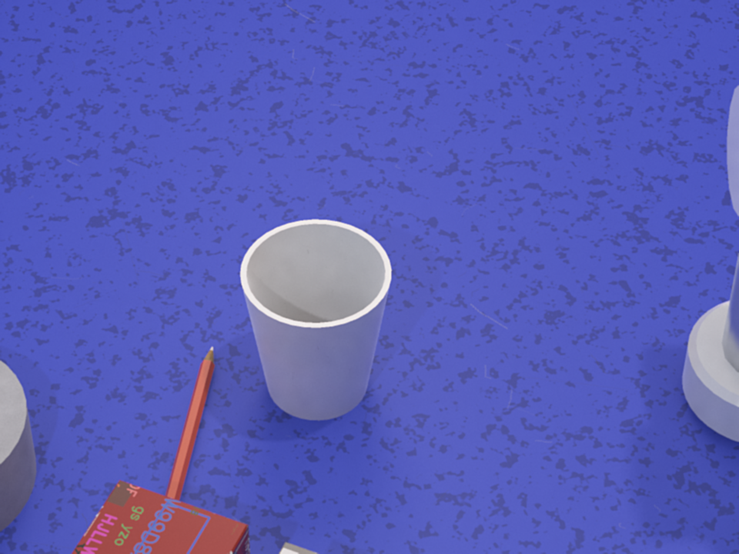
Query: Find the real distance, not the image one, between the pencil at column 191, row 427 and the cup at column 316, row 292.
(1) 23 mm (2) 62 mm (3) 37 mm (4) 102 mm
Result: 4
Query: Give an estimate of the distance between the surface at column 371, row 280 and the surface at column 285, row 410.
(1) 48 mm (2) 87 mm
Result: 2
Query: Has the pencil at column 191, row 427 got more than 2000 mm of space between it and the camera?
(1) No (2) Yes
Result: 1
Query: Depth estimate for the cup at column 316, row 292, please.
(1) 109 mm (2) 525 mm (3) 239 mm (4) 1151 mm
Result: 4
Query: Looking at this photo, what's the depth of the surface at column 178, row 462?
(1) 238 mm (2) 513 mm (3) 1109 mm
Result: 3
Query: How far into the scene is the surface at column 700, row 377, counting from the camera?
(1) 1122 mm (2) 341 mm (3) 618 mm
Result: 1
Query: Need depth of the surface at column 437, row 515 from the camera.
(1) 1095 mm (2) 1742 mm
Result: 1
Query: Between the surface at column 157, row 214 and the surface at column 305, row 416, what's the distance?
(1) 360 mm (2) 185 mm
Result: 2
